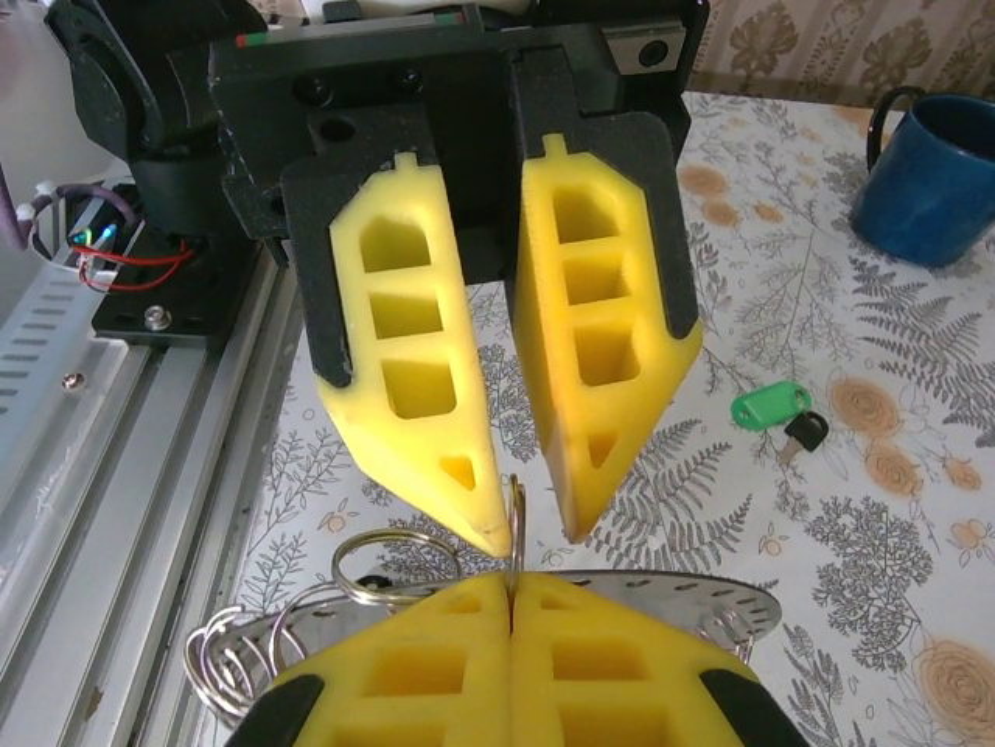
**Question:** On which side of the blue mug seen at column 924, row 209 do the gripper's jaws appear in the photo, left or right?
(A) left (B) right
**Answer:** (A) left

**Question:** Given a maximum fingertip travel of 600 millimeters, is the shiny green plastic tag seen at column 779, row 403 out of reach of the gripper?
(A) No (B) Yes
**Answer:** (A) No

**Question:** Would the fingertips overshoot the level of the blue mug seen at column 924, row 209 were the gripper moved 580 millimeters forward along its axis?
(A) Yes (B) No
**Answer:** (A) Yes

**Question:** The shiny green plastic tag seen at column 779, row 403 is the goal: which vertical direction on screen gets the blue mug seen at column 924, row 209 there?
(A) up (B) down
**Answer:** (B) down

